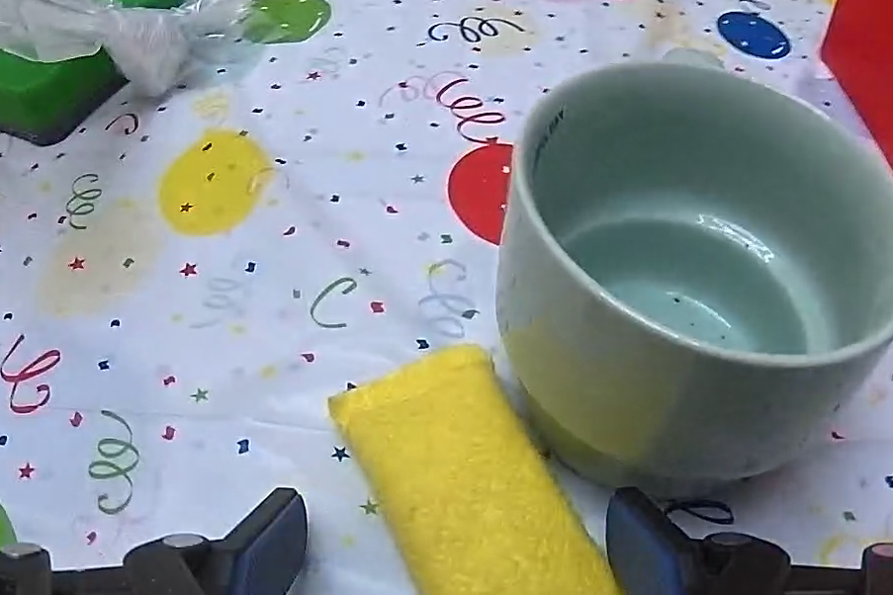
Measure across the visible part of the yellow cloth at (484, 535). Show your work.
Actual span: about 3.5 cm
Opposite edges: (410, 573), (563, 496)
Span in the image = sqrt((563 - 410)^2 + (573 - 496)^2) = 171 px
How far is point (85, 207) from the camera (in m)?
0.239
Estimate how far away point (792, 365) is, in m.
0.112
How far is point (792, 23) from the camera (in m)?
0.335
